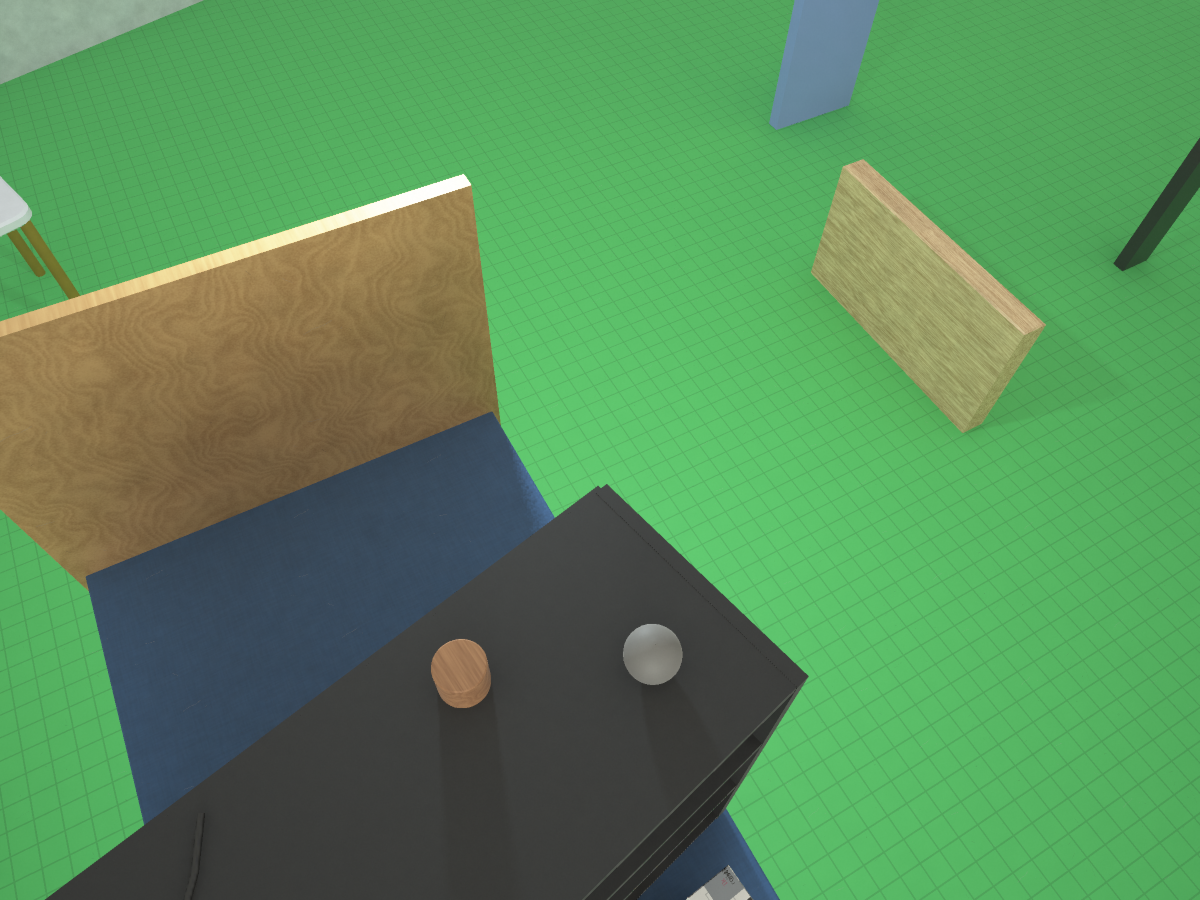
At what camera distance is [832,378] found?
7.821 ft

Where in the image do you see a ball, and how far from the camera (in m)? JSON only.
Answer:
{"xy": [652, 654], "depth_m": 0.564}

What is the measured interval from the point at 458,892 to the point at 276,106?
3.076 m

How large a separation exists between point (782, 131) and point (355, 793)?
289.3cm

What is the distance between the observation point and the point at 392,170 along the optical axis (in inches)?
111.81

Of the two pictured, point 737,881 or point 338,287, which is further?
point 338,287

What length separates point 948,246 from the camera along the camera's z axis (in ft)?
6.963

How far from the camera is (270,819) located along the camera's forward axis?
0.538 metres

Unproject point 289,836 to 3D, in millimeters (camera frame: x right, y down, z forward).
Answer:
(-190, 237, 533)

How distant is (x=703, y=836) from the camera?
93.0 centimetres

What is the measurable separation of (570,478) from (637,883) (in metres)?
1.452

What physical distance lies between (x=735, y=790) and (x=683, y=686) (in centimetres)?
31.7

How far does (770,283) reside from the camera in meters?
2.585

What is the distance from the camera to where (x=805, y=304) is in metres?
2.540

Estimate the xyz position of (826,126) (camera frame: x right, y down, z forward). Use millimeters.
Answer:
(788, -1125, 3023)

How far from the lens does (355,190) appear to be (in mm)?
2780

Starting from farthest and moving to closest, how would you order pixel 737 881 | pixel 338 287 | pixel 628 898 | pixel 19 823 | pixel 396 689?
pixel 19 823 > pixel 338 287 > pixel 628 898 > pixel 737 881 > pixel 396 689

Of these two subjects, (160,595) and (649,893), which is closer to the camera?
(649,893)
